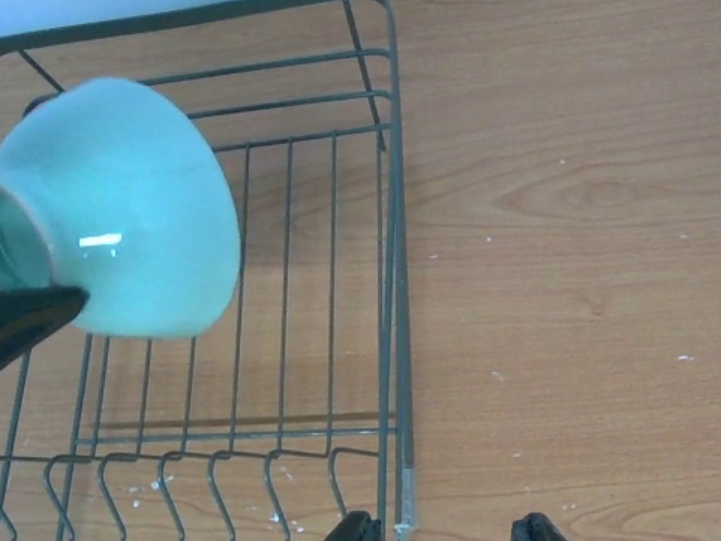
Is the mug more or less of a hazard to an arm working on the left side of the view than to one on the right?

more

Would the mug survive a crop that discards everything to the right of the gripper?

yes

